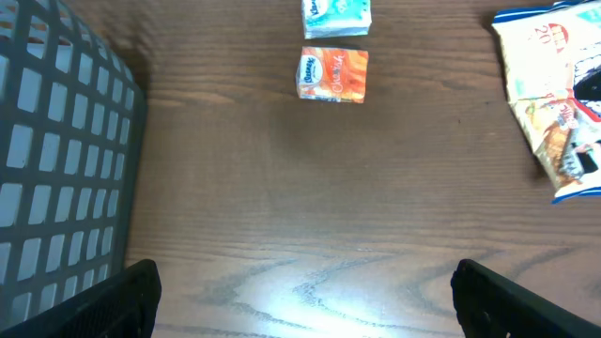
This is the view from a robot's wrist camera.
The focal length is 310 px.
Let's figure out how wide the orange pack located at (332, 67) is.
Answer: 72mm.
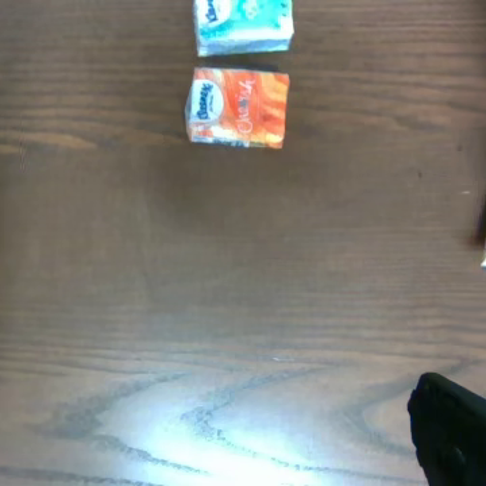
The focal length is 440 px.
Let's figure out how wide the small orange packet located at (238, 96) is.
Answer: 73mm.
